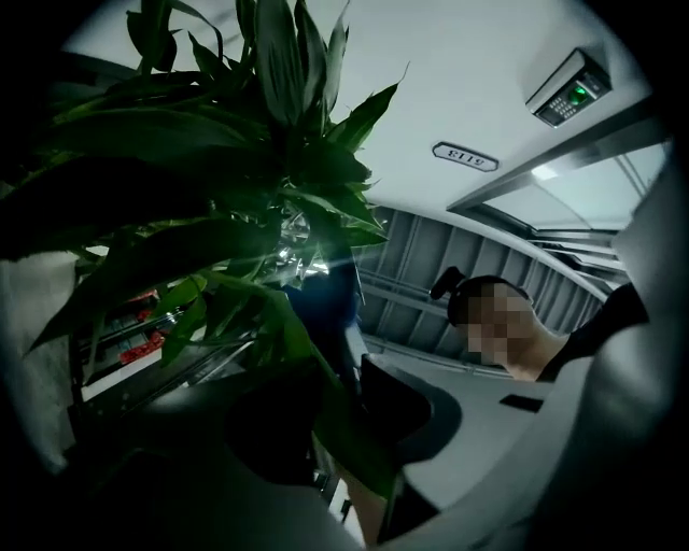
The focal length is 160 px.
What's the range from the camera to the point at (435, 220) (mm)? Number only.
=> 1830
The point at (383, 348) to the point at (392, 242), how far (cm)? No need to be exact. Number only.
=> 142
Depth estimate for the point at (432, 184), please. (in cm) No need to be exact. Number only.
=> 83
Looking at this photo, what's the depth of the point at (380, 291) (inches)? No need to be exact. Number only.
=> 85
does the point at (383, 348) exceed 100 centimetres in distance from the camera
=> yes
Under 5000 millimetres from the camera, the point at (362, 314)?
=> yes
